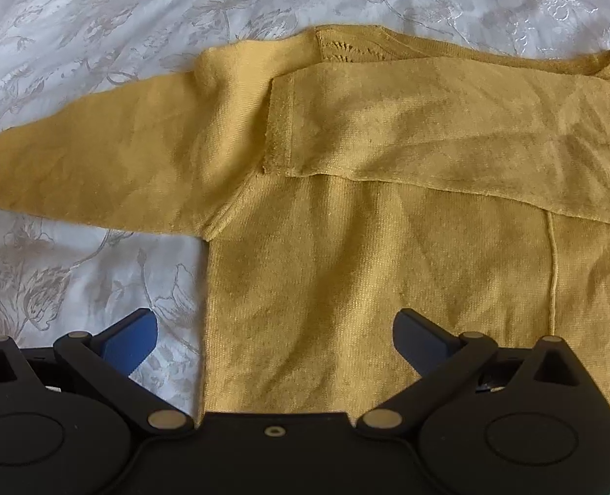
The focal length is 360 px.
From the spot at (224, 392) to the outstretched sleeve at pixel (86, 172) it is 20.8 cm.
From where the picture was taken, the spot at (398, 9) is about 24.1 cm away.
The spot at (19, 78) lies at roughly 34.5 cm from the camera.
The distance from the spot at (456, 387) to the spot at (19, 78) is 56.8 cm.
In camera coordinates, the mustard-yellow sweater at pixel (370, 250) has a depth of 19.7 cm.
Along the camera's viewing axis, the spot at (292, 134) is 22.5 cm out.
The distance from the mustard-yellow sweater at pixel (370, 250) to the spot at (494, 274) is 7.1 cm.
